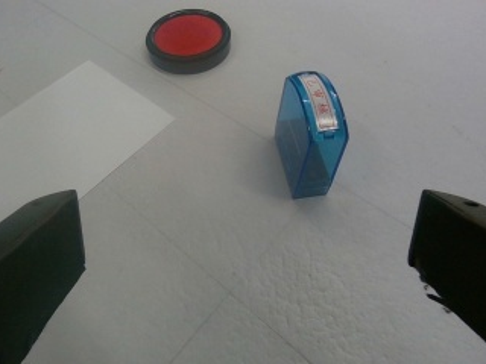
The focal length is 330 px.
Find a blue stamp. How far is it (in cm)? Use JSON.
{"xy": [313, 135], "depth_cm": 15.4}
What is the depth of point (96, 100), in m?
0.250
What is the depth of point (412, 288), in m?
0.166
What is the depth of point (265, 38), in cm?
27.6
